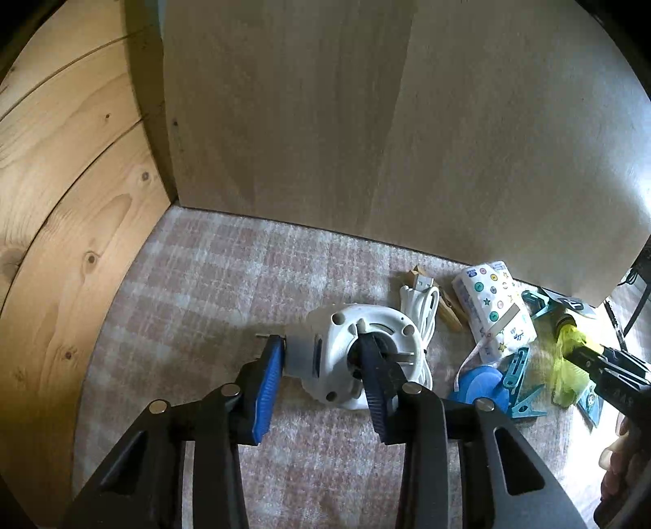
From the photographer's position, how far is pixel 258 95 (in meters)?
0.14

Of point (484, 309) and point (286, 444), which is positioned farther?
point (484, 309)

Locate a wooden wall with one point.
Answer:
(61, 204)

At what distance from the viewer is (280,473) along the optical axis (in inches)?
4.56

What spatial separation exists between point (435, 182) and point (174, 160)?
22.2 cm

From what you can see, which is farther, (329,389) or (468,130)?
(468,130)

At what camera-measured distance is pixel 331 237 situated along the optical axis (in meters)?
0.21

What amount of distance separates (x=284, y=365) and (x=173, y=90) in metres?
0.22

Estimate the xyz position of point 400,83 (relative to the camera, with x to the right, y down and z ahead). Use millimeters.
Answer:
(49, -122, 118)

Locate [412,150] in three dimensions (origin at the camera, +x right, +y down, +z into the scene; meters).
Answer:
(0.063, -0.087, 0.151)

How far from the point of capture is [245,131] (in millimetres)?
159

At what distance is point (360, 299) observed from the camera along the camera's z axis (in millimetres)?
181

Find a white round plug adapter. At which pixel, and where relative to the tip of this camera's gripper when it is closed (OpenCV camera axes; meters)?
(346, 326), offset (0.011, -0.013, -0.023)

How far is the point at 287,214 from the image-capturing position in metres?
0.21

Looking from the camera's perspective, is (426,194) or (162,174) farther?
(162,174)

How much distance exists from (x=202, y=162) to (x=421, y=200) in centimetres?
18.3

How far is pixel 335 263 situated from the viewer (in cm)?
19.7

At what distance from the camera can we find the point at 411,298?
0.15 meters

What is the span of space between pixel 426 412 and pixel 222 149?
0.21 m
